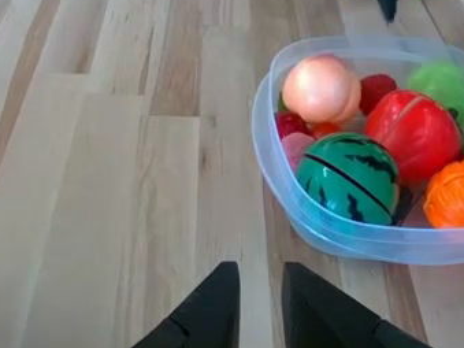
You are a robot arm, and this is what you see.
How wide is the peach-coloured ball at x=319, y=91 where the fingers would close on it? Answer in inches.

Best guess: 2.0 in.

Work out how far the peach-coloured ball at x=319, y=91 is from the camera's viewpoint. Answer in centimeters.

I'd estimate 28.7 cm.

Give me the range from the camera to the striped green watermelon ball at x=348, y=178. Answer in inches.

It's roughly 9.4 in from the lens.

